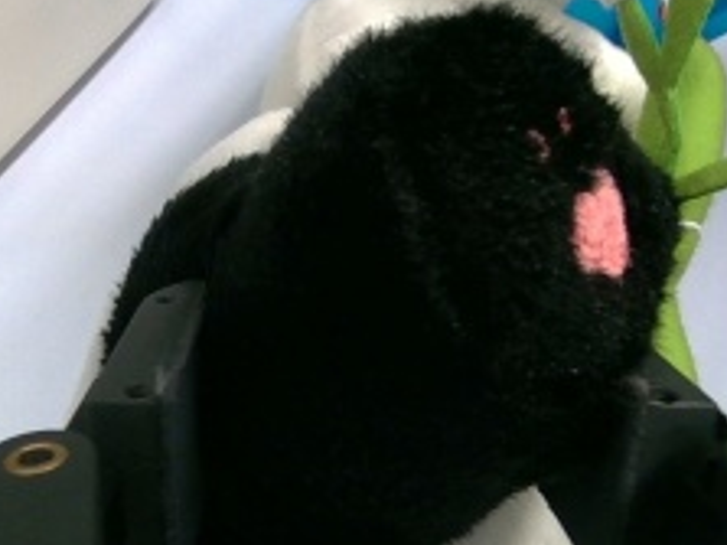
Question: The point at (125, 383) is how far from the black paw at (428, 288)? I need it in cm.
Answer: I'd say 3.4 cm.

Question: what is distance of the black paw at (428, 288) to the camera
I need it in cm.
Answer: Looks like 6.8 cm.

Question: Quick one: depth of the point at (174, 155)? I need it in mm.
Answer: Roughly 300 mm from the viewpoint.

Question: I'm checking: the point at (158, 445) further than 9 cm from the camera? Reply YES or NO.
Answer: NO

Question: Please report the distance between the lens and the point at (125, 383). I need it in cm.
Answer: It's roughly 7.4 cm from the lens.

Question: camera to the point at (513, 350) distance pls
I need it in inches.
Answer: Around 2.7 in.

